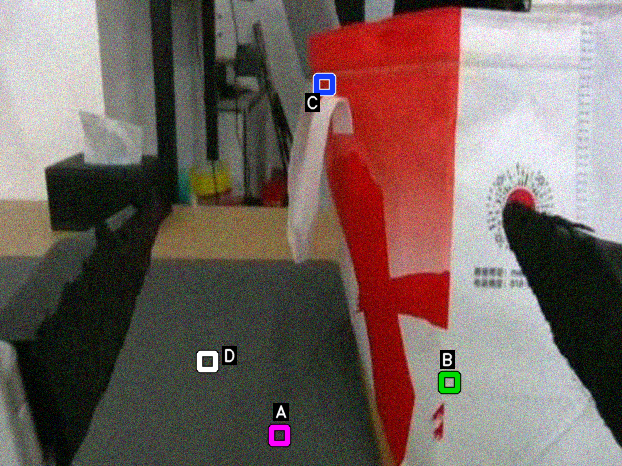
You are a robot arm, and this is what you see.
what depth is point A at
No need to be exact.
About 0.40 metres
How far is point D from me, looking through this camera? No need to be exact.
About 0.48 metres
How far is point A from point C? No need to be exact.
About 0.25 metres
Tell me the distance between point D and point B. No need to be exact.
About 0.29 metres
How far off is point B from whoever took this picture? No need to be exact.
About 0.30 metres
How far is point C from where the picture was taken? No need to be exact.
About 0.34 metres
